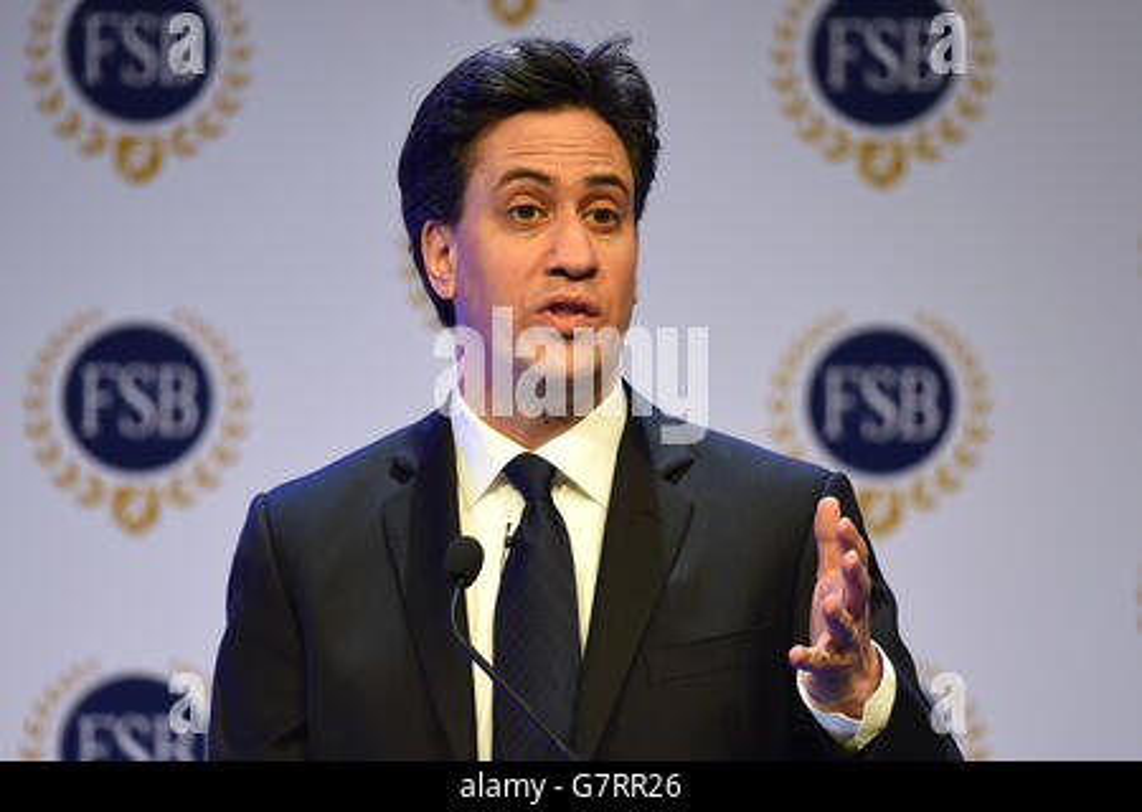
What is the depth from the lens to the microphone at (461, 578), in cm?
546.9
